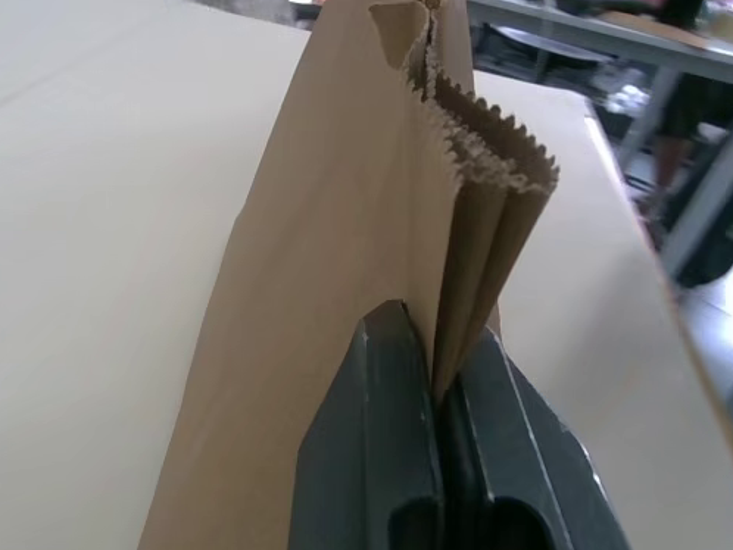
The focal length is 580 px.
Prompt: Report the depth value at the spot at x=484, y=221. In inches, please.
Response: approximately 2.5 inches

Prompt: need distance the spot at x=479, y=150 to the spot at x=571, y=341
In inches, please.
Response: approximately 9.3 inches

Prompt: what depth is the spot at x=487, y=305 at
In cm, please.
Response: approximately 6.8 centimeters

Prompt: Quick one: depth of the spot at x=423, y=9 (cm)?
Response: approximately 10.5 centimeters

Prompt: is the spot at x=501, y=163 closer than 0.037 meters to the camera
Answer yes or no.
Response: no

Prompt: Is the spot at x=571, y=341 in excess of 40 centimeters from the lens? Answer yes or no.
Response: no

